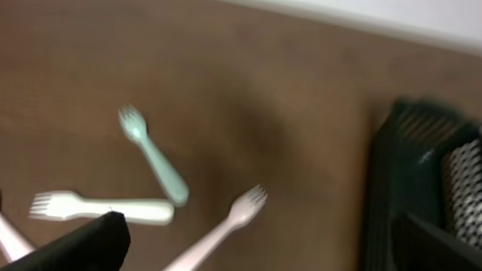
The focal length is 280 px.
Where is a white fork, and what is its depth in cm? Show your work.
Pixel: (58, 205)
Edge pixels: (33, 204), (173, 210)
Span in pixels = sqrt((173 - 33)^2 + (210 - 204)^2) = 140 px
Physical span: about 16.1 cm
Distance = focal length * physical span / span in pixels = 280 * 16.1 / 140 = 32.2 cm
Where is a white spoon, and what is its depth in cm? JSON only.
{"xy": [14, 245], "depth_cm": 30.2}
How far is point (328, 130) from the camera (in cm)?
43.6
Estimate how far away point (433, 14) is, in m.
0.534
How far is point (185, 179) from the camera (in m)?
0.367
